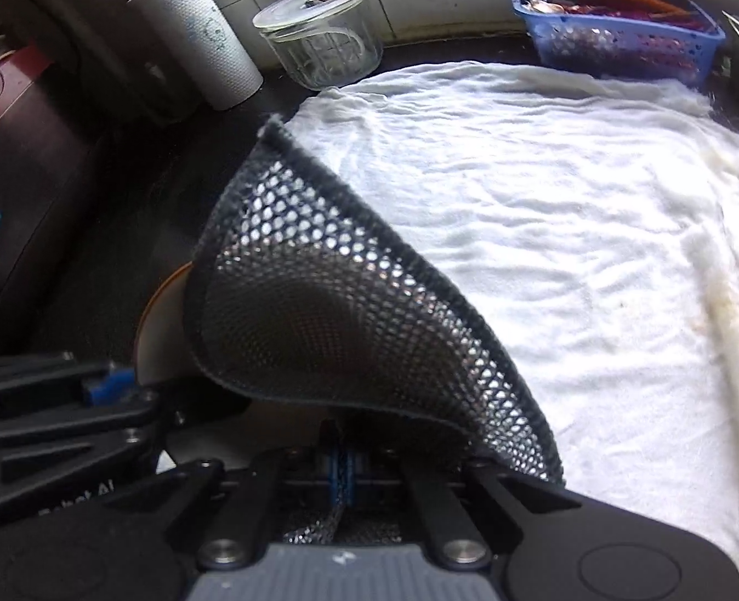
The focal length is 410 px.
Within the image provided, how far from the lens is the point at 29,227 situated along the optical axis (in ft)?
0.93

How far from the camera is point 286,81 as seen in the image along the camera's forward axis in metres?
0.37

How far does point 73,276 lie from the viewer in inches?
12.95

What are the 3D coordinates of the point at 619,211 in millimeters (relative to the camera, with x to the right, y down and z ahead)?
(125, -46, 173)

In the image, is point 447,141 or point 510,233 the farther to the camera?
point 447,141

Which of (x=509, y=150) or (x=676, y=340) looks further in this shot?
(x=509, y=150)

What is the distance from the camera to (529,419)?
83mm

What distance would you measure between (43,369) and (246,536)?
0.337ft

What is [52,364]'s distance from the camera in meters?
0.11

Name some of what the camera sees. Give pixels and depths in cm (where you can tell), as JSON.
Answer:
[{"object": "black mesh scrub cloth", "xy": [323, 298]}, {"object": "white towel", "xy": [564, 210], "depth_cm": 18.4}]

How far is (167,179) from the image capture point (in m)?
0.35

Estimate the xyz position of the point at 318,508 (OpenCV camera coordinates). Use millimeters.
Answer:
(-11, 47, 83)

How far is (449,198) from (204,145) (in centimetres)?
27.0

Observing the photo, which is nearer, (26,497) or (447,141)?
(26,497)

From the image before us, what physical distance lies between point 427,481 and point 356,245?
0.05 meters

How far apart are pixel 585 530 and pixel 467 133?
234mm

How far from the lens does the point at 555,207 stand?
187mm

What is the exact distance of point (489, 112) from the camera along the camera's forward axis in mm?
241
